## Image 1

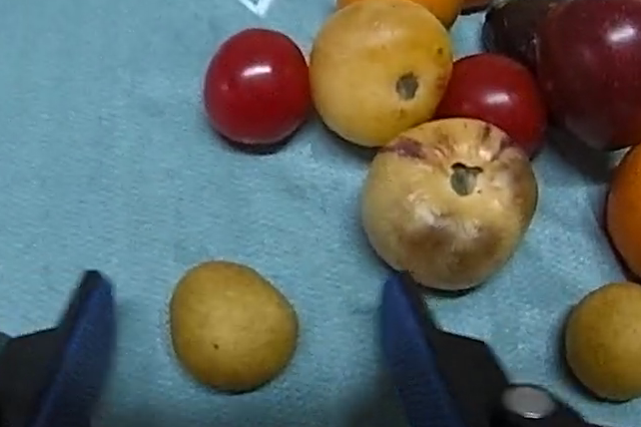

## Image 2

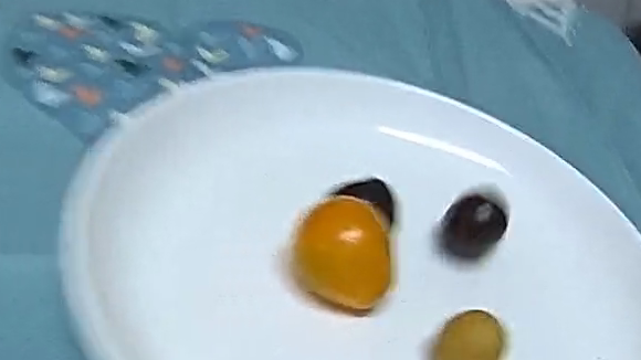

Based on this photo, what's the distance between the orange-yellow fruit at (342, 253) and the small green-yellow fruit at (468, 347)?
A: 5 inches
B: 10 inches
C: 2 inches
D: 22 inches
C
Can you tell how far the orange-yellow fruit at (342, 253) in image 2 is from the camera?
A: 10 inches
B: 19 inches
A
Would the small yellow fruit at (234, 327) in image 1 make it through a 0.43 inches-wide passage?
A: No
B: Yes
A
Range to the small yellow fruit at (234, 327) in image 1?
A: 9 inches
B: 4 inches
B
